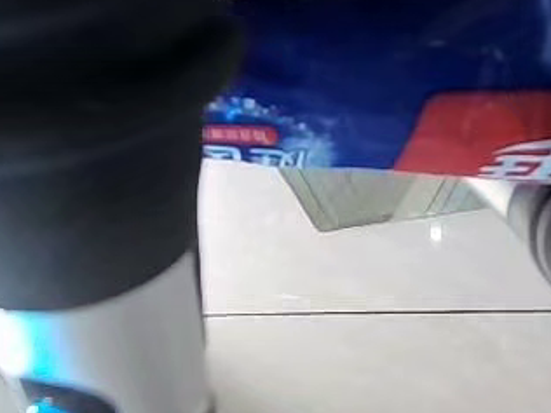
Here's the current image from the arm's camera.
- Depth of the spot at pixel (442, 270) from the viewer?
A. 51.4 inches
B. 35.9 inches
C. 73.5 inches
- B. 35.9 inches
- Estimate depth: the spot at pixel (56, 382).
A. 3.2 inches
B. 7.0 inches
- A. 3.2 inches
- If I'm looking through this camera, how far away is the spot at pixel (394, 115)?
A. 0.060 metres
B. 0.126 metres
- B. 0.126 metres
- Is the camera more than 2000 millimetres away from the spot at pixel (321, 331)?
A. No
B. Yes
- A. No
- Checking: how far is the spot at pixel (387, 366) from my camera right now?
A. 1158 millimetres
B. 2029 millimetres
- A. 1158 millimetres
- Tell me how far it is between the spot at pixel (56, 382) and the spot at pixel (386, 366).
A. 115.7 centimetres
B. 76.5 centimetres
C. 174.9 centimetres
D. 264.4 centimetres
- A. 115.7 centimetres
